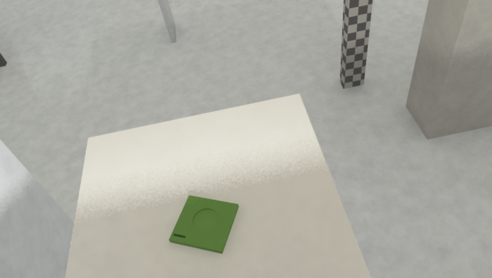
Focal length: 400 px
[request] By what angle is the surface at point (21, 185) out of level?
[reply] 90°
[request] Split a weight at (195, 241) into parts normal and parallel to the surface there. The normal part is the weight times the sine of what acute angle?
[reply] 90°
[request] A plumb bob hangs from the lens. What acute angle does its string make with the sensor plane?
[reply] 47°
